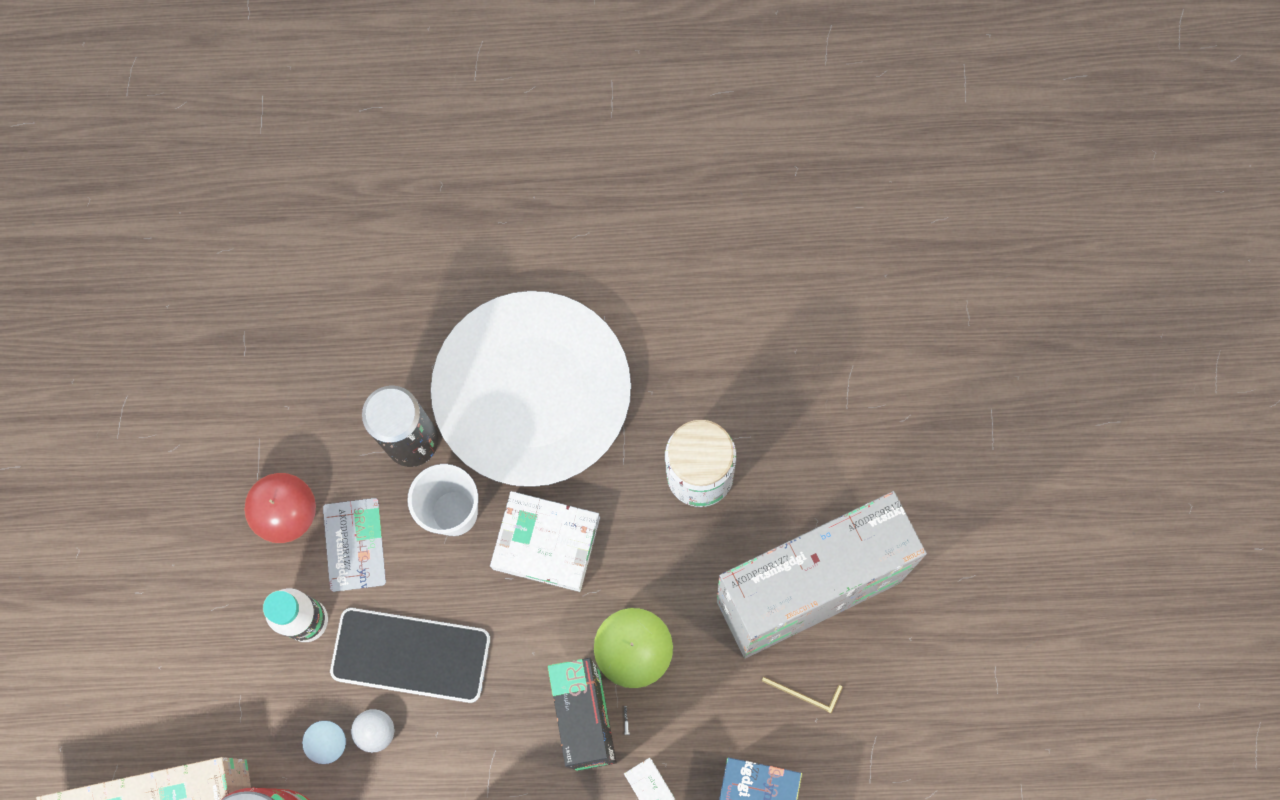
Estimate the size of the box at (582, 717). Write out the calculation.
Actual span ≈ 9.0 cm
Opposite edges: (572, 661), (591, 767)
Apparent span = sqrt((591 - 572)^2 + (767 - 661)^2) = 108 px
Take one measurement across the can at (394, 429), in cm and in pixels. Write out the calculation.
Actual span ≈ 5.1 cm
Opposite edges: (378, 443), (422, 409)
Apparent span = sqrt((422 - 378)^2 + (443 - 409)^2) = 56 px
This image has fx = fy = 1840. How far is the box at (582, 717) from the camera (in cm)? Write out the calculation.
Depth = focal length * actual span / apparent span = 1840 * 9.0 / 108 = 153.3 cm
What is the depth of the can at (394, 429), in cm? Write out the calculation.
Depth = focal length * actual span / apparent span = 1840 * 5.1 / 56 = 167.6 cm
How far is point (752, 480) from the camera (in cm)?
179.0
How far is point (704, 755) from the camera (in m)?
1.73
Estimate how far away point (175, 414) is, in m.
1.82
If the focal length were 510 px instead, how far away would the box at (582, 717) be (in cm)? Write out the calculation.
Depth = focal length * actual span / apparent span = 510 * 9.0 / 108 = 42.5 cm
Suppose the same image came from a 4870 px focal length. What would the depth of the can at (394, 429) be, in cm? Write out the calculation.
Depth = focal length * actual span / apparent span = 4870 * 5.1 / 56 = 443.5 cm
